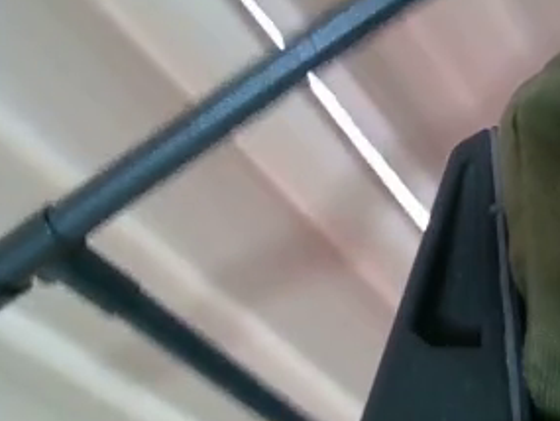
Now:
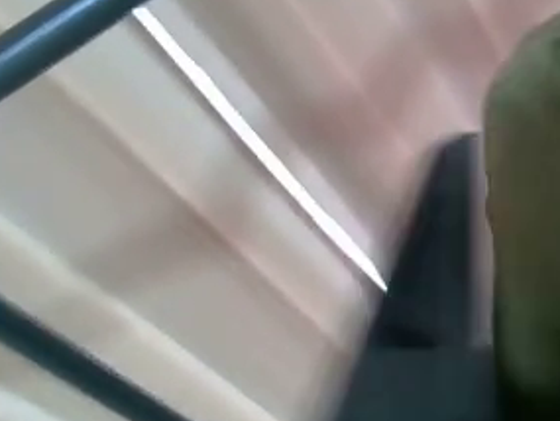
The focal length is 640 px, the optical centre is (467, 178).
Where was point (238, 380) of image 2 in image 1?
[349, 386]
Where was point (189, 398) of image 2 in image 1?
[303, 401]
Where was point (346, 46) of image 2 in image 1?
[466, 71]
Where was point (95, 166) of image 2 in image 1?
[232, 186]
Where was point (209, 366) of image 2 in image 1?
[323, 372]
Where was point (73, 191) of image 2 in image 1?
[212, 209]
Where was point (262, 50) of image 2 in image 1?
[387, 76]
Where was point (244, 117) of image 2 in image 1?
[368, 140]
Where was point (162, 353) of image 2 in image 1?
[282, 358]
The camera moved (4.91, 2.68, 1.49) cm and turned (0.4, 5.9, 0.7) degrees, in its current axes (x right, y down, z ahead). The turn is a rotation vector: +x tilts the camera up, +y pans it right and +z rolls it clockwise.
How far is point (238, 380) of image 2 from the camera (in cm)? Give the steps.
In image 1: (349, 386)
Lens distortion: small
Without the rotation = (349, 386) rotated by (-0.4, -5.9, -0.7) degrees = (282, 398)
Disparity in x = 282 - 238 = 44 px
Pixels from centre = 282 - 467 = -185 px
Depth = (focal length * move right - pixels from centre * move ahead) / disparity = (640 * 4.91 - (-185) * 1.49) / 44 = (3142.4 - (-275.65)) / 44 = 3418.05 / 44 = 77.7 cm
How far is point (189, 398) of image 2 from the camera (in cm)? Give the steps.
In image 1: (303, 401)
Lens distortion: small
Without the rotation = (303, 401) rotated by (-0.4, -5.9, -0.7) degrees = (233, 416)
Disparity in x = 233 - 189 = 44 px
Pixels from centre = 233 - 467 = -234 px
Depth = (focal length * move right - pixels from centre * move ahead) / disparity = (640 * 4.91 - (-234) * 1.49) / 44 = (3142.4 - (-348.66)) / 44 = 3491.06 / 44 = 79.3 cm
